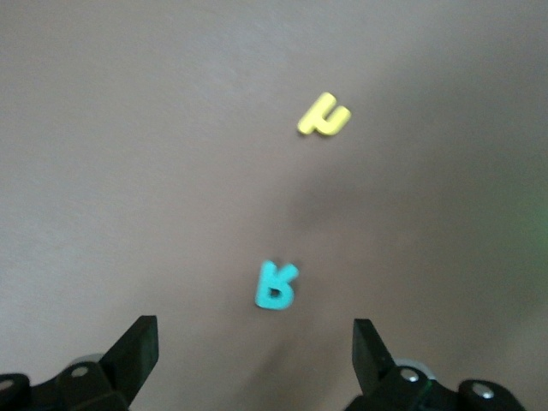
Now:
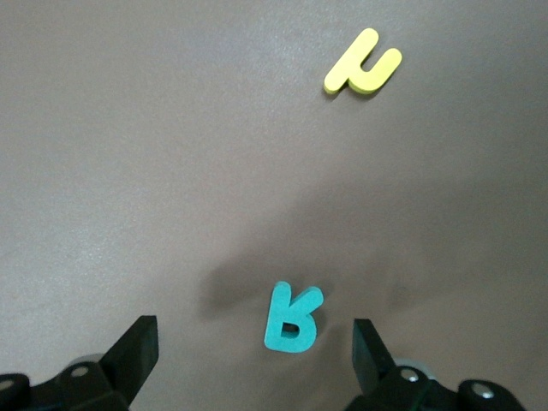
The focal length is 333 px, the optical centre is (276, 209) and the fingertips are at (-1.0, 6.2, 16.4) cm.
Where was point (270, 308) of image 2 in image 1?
[258, 278]
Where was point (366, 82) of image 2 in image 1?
[327, 128]
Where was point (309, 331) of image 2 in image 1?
[289, 294]
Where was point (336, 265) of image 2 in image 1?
[307, 248]
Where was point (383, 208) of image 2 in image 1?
[341, 209]
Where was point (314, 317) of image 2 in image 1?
[292, 284]
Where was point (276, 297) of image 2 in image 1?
[263, 271]
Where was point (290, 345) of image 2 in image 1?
[275, 304]
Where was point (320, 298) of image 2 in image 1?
[296, 271]
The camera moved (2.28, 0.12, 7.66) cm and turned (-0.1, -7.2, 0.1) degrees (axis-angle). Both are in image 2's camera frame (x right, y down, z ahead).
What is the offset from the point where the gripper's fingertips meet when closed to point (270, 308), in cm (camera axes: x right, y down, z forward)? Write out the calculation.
Match in image 1: (258, 278)
Lens distortion: small
Without the rotation = (258, 278) rotated by (0.1, 7.2, -0.1) degrees = (300, 277)
Shift in y = 277 - 308 = -31 px
Pixels from centre = 277 - 209 = 68 px
Depth = (focal length * move down - pixels from centre * move ahead) / shift = (333 * 0.12 - 68 * 7.66) / (-31) = (39.96 - 520.88) / (-31) = -480.92 / (-31) = 15.5 cm
Right of the camera = (x - centre x) * depth / focal length = (270 - 276) * 15.5 / 333 = -0.3 cm
Down from the camera = (y - centre y) * depth / focal length = (308 - 209) * 15.5 / 333 = 4.6 cm
From the fingertips = (right, down, depth) - fingertips = (-0.3, 4.6, 15.5) - (-1.0, 6.2, 16.4) = (0.7, -1.6, -0.9) cm
Would the fingertips close on that exact spot? maybe
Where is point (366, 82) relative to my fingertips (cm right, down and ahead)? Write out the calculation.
Match in image 1: (327, 128)
Lens distortion: small
Without the rotation = (327, 128) rotated by (0.1, 7.2, -0.1) degrees = (371, 125)
Shift in y = 125 - 82 = 43 px
Pixels from centre = 125 - 209 = -84 px
Depth = (focal length * move down - pixels from centre * move ahead) / shift = (333 * 0.12 - (-84) * 7.66) / 43 = (39.96 - (-643.44)) / 43 = 683.4 / 43 = 15.9 cm
Right of the camera = (x - centre x) * depth / focal length = (366 - 276) * 15.9 / 333 = 4.3 cm
Down from the camera = (y - centre y) * depth / focal length = (82 - 209) * 15.9 / 333 = -6.1 cm
From the fingertips = (right, down, depth) - fingertips = (4.3, -6.1, 15.9) - (-1.0, 6.2, 16.4) = (5.3, -12.3, -0.5) cm
Would the fingertips close on that exact spot? no
